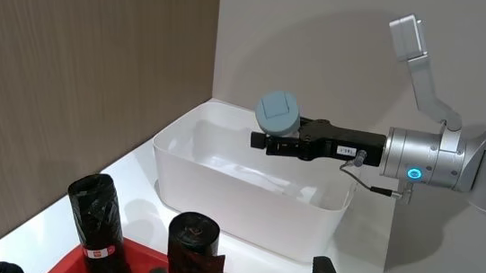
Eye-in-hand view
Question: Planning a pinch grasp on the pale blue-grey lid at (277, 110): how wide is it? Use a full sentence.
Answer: The breadth of the pale blue-grey lid at (277, 110) is about 1.9 inches.

